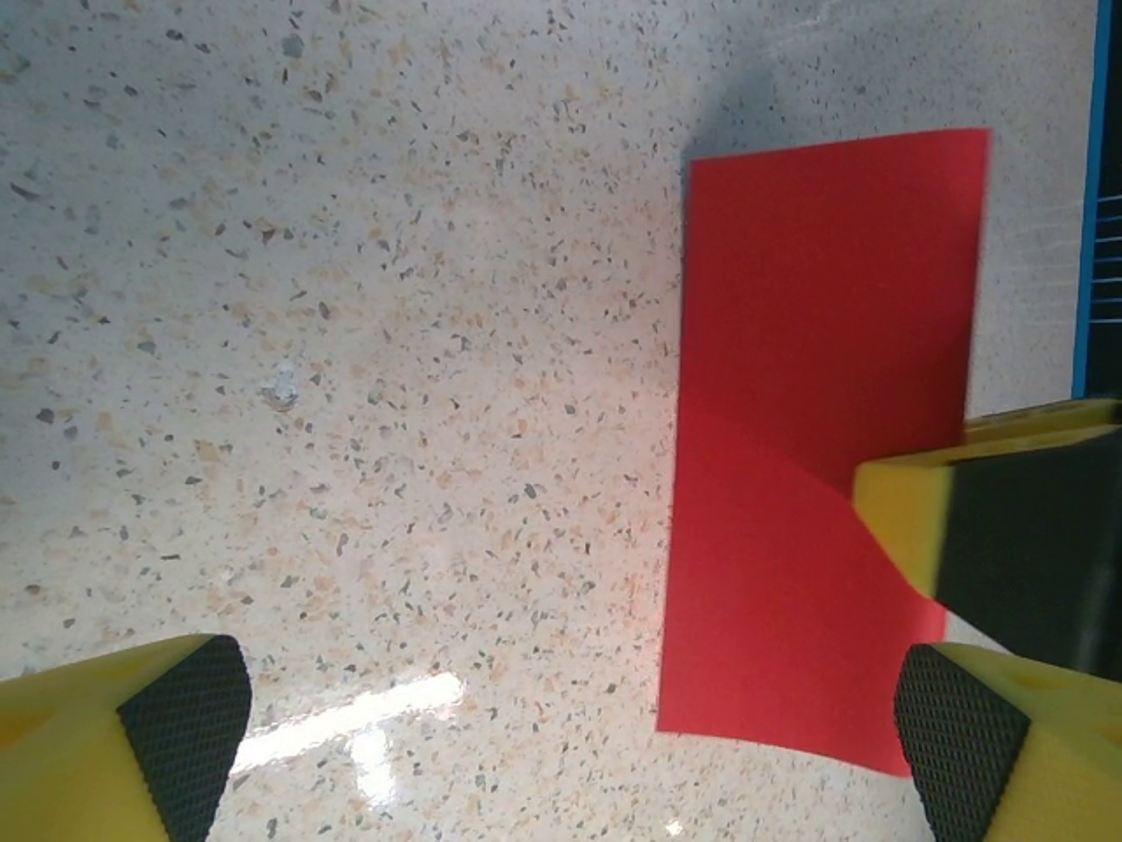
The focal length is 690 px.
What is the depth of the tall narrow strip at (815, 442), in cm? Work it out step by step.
True size: about 19.1 cm
Opposite edges: (789, 747), (841, 142)
Size in the image = sqrt((841 - 789)^2 + (747 - 142)^2) = 607 px
Depth = focal length * true size / size in the image = 690 * 19.1 / 607 = 21.7 cm
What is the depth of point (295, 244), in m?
0.143
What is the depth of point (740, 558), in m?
0.225
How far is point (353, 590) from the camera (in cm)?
15.6
